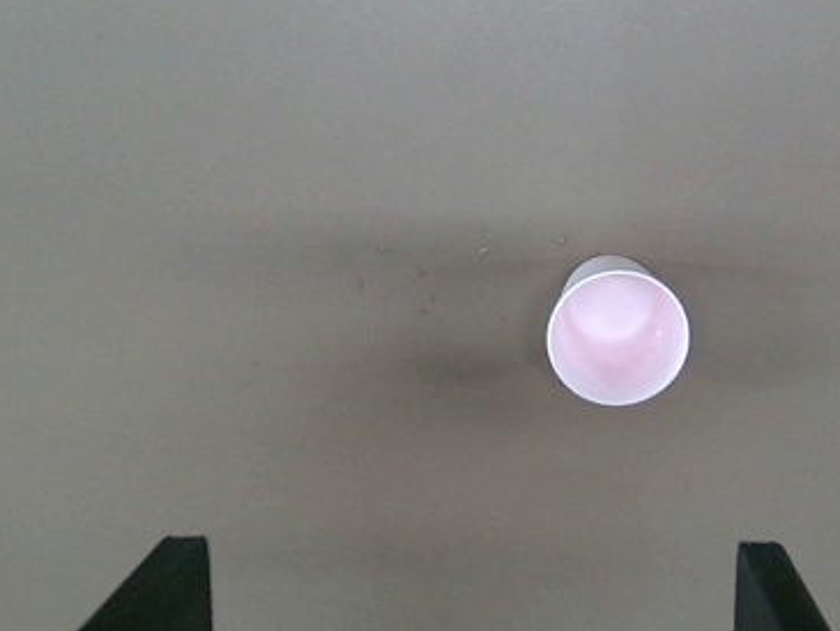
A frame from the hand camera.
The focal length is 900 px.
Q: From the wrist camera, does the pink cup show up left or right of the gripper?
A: right
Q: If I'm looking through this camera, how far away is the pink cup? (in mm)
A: 562 mm
